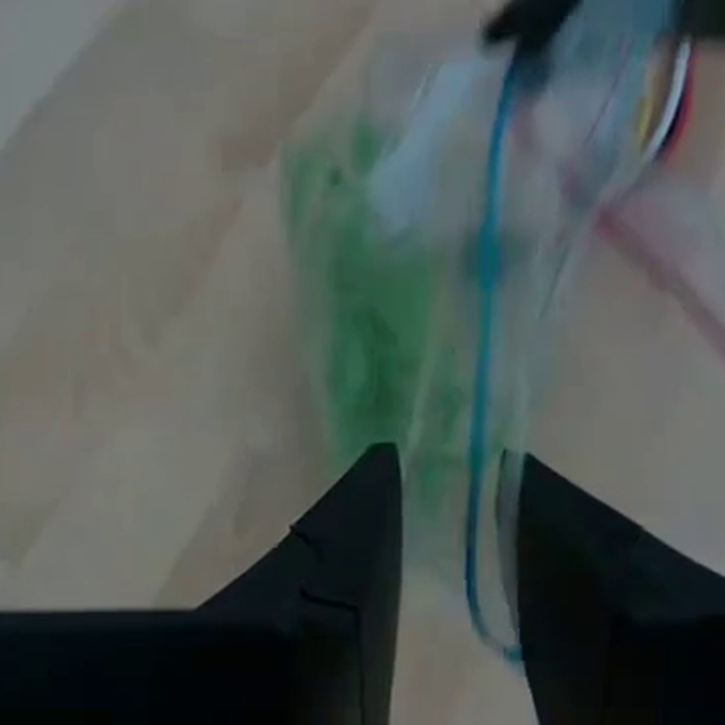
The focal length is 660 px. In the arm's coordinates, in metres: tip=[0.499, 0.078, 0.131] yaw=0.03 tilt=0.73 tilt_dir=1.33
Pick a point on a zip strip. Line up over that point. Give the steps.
Zip strip: pixel (472, 552)
Where the gripper would land: (326, 539)
Error right in the picture ~ 0.052 m
Error up in the picture ~ -0.004 m
Picture right, in the arm's axes = (cos(yaw), sin(yaw)) = (cos(0.03), sin(0.03)) = (1.000, 0.030)
Picture up, in the arm's axes = (-sin(yaw), cos(yaw)) = (-0.030, 1.000)
Move = error right * picture right + error up * picture up = 0.052 * (1.000, 0.030) + (-0.004) * (-0.030, 1.000) = (0.052, -0.002) m
Goal = tip + move = (0.499, 0.078) + (0.052, -0.002) = (0.551, 0.076) m
Length of the move = sqrt(0.052**2 + (-0.002)**2) = 0.052 m
Already lined up (within 0.02 m)? 0.052 >= 0.02, so no
